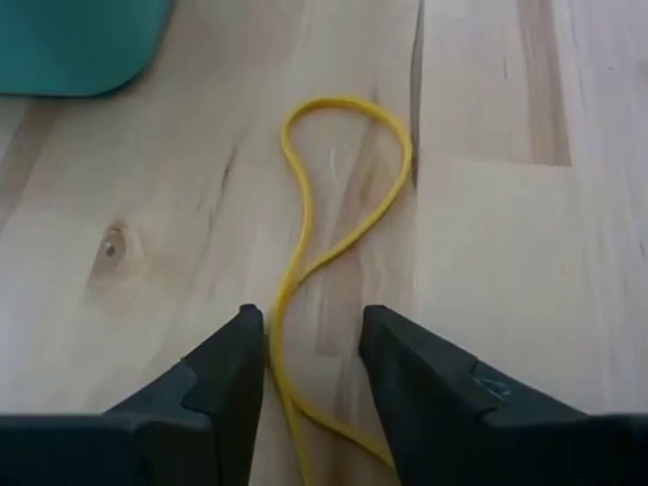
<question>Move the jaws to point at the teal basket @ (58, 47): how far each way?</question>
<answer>Left: 7.1 cm, up: 6.6 cm</answer>
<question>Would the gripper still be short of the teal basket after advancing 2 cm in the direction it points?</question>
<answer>Yep</answer>
